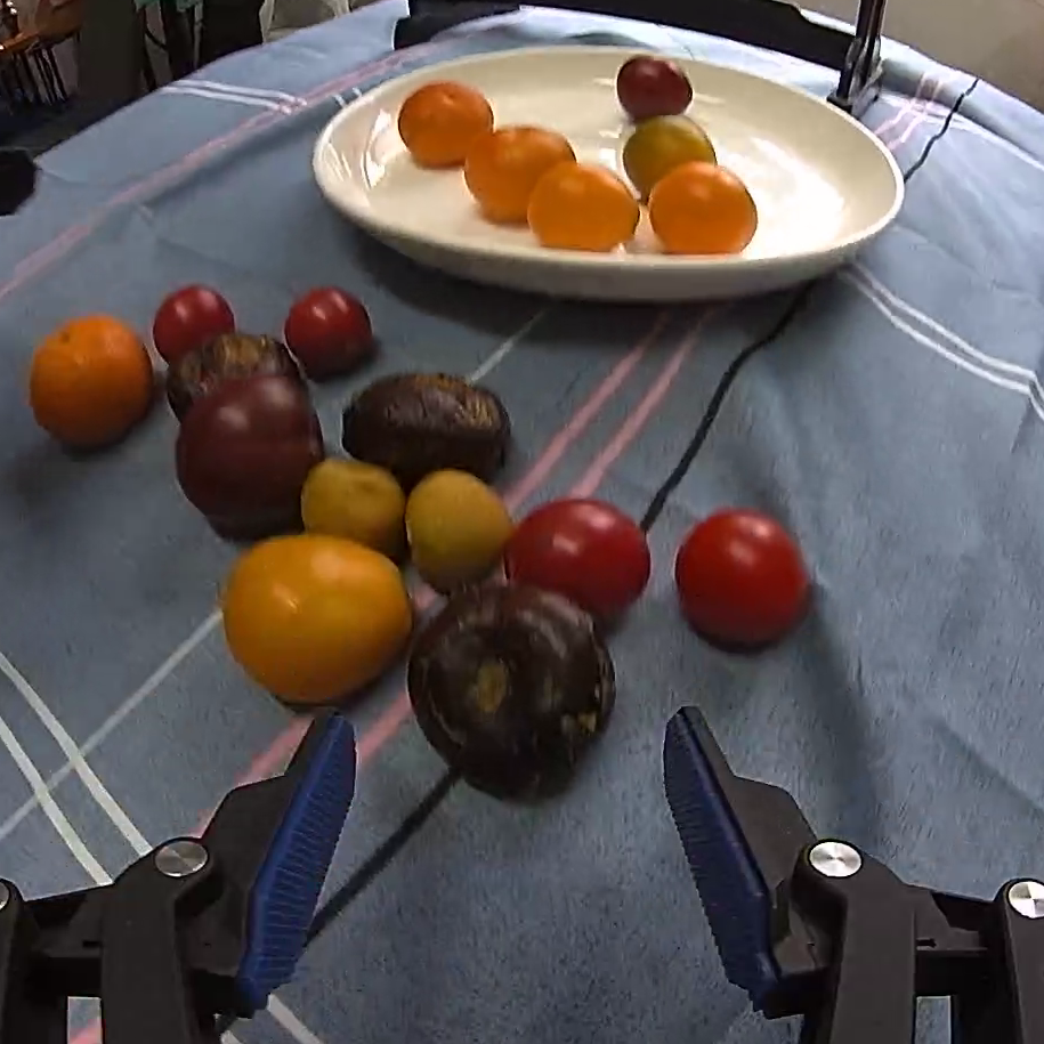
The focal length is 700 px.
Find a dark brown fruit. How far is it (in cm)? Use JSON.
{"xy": [510, 677], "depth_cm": 13.4}
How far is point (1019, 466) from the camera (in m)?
0.188
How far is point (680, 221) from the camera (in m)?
0.221
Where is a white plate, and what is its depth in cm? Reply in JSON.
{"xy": [822, 177], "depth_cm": 27.1}
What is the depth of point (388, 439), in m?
0.171
